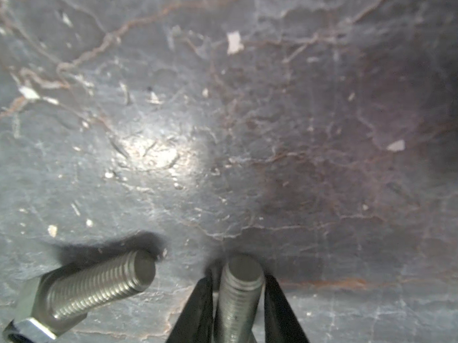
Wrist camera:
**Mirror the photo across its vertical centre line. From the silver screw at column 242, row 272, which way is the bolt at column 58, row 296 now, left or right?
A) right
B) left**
A) right

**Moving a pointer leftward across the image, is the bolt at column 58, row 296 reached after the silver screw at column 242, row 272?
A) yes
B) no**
A) yes

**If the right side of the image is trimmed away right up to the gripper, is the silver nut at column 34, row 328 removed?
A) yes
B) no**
B) no

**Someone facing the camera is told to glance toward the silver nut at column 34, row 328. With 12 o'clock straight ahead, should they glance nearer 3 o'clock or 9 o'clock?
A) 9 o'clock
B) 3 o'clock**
B) 3 o'clock

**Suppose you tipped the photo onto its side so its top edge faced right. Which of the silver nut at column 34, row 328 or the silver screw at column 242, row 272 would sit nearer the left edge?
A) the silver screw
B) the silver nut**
B) the silver nut

